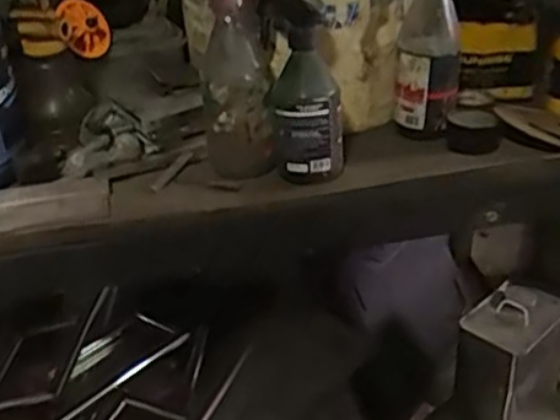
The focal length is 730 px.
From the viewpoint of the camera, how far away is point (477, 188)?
695 mm

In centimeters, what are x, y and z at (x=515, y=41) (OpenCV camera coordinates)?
(24.8, -17.8, 77.2)

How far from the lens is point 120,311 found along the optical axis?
3.375ft

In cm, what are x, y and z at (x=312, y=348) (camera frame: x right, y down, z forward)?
(3.9, 16.7, 88.8)

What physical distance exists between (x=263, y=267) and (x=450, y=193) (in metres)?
0.20

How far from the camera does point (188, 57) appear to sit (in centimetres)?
81.6

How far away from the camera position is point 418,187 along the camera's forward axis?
676mm

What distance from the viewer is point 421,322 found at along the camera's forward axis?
1272 millimetres

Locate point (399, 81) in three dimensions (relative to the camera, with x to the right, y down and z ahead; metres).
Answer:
(0.120, -0.129, 0.733)

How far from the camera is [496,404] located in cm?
116.3

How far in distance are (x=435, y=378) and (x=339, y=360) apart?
1.501ft

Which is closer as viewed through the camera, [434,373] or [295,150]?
[295,150]

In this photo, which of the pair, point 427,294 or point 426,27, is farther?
point 427,294

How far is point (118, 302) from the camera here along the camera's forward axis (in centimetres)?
103.3

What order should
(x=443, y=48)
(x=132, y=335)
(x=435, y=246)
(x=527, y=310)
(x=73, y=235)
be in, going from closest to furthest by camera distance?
(x=73, y=235), (x=443, y=48), (x=132, y=335), (x=527, y=310), (x=435, y=246)

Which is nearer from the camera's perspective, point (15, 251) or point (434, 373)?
point (15, 251)

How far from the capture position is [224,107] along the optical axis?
655 mm

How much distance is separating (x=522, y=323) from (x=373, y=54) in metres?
0.57

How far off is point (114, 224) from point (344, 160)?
8.68 inches

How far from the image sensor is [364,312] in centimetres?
120.6

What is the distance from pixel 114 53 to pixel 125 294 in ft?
1.25

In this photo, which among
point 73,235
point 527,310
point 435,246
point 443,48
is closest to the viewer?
point 73,235

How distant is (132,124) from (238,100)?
150 millimetres
